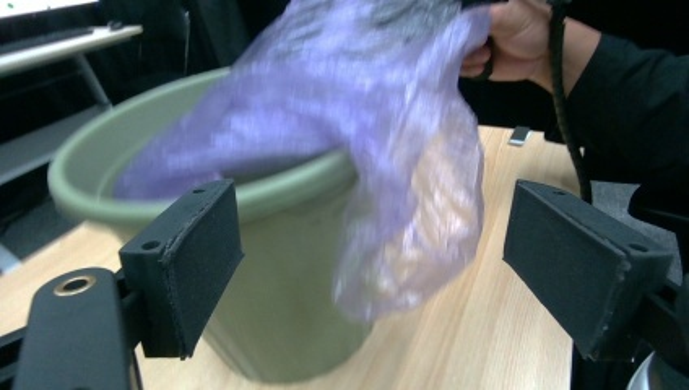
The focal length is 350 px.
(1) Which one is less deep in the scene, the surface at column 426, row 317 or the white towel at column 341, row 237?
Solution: There isn't a white towel in this view.
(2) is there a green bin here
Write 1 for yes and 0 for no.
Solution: 1
